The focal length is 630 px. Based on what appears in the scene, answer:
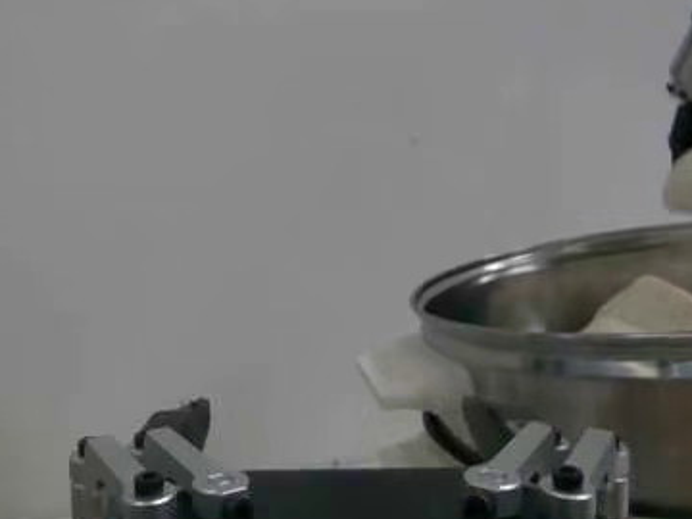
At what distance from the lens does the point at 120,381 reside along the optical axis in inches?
25.49

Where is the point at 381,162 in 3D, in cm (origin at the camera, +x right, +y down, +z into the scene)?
(3.5, -9.8, 64.7)

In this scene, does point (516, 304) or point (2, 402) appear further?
point (2, 402)

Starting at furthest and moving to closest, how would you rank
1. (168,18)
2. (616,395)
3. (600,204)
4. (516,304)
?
(600,204)
(168,18)
(516,304)
(616,395)

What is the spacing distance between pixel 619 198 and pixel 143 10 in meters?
0.521

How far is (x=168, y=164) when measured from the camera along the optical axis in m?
0.627

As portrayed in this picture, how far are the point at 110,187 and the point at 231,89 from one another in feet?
0.515

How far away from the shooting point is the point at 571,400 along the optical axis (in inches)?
10.22

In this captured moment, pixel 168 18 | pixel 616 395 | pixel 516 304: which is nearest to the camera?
pixel 616 395

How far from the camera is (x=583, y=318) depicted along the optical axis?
0.494 metres

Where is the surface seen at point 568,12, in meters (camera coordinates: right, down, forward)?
(0.222, -0.248, 0.648)

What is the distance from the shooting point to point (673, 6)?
2.157ft

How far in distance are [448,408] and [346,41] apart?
0.436m

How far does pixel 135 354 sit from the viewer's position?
646 millimetres

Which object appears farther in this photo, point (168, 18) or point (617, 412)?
point (168, 18)

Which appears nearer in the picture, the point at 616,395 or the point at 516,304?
the point at 616,395

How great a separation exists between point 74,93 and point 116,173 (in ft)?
0.291

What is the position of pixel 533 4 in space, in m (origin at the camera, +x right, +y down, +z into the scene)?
(0.186, -0.255, 0.644)

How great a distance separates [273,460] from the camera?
2.216 ft

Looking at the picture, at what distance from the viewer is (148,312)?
0.642 metres

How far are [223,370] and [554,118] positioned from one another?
0.429m

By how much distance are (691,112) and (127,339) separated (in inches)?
20.92

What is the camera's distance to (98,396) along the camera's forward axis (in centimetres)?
64.7
